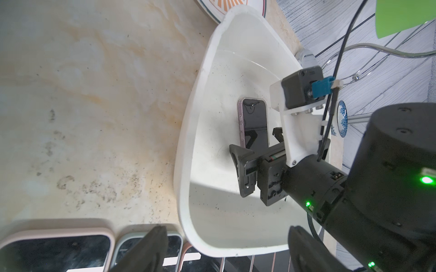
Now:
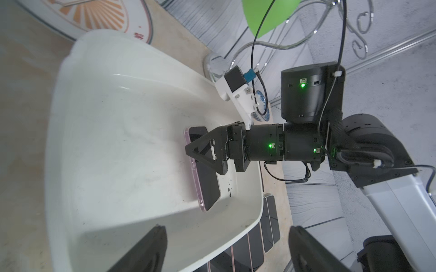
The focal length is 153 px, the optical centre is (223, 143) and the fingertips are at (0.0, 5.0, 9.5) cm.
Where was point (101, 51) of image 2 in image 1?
[236, 25]
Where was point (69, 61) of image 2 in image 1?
[219, 28]
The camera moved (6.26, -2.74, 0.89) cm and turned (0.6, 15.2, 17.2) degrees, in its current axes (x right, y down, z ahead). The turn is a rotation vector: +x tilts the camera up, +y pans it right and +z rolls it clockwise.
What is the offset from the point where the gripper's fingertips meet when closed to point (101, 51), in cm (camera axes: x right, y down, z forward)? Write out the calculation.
Match in image 1: (236, 25)
Lens distortion: small
With the camera's turn undone = (236, 25) rotated by (-0.6, -15.2, -17.2) degrees = (159, 30)
Disparity in x = 159 - 101 = 58 px
Pixels from centre = 159 - 223 = -64 px
Depth = (focal length * move right - pixels from centre * move ahead) / disparity = (153 * 6.26 - (-64) * 0.89) / 58 = (957.78 - (-56.96)) / 58 = 1014.74 / 58 = 17.5 cm
Right of the camera ~ -14.0 cm
Down from the camera ~ -9.8 cm
From the fingertips = (right, down, depth) - fingertips = (-14.0, -9.8, 17.5) - (0.0, 5.0, 9.5) = (-14.0, -14.8, 8.0) cm
Between the fingers? no
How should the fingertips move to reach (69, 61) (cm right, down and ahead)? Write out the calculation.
Match in image 1: (219, 28)
Lens distortion: small
With the camera's turn undone = (219, 28) rotated by (-0.6, -15.2, -17.2) degrees = (141, 35)
Disparity in x = 141 - 69 = 72 px
Pixels from centre = 141 - 223 = -82 px
Depth = (focal length * move right - pixels from centre * move ahead) / disparity = (153 * 6.26 - (-82) * 0.89) / 72 = (957.78 - (-72.98)) / 72 = 1030.76 / 72 = 14.3 cm
Right of the camera ~ -14.4 cm
Down from the camera ~ -7.2 cm
From the fingertips = (right, down, depth) - fingertips = (-14.4, -7.2, 14.3) - (0.0, 5.0, 9.5) = (-14.4, -12.2, 4.8) cm
Between the fingers? no
